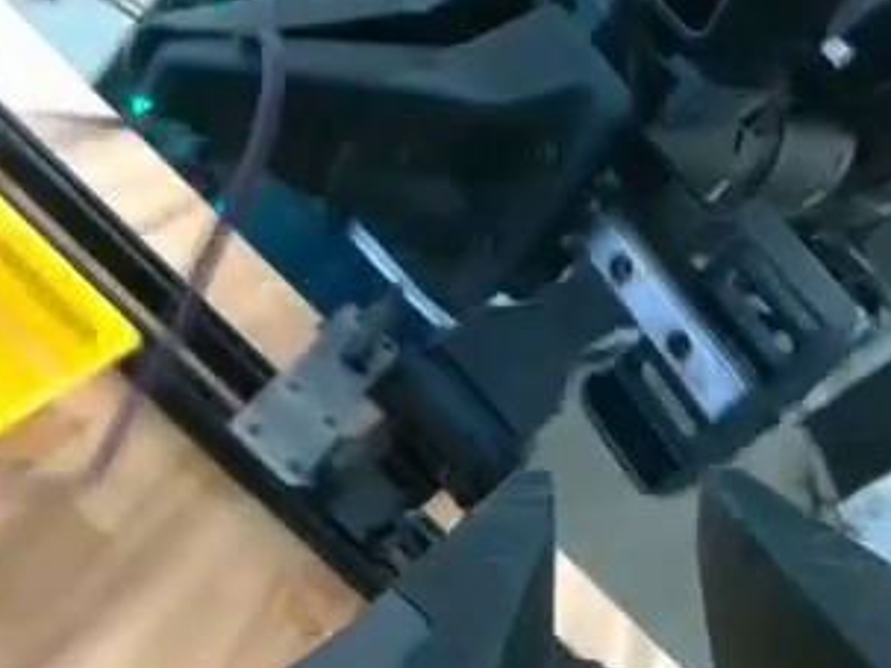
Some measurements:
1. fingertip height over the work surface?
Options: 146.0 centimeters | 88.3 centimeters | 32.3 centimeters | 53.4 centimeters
32.3 centimeters
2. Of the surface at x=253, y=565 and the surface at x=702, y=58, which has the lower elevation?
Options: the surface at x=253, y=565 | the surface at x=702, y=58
the surface at x=253, y=565
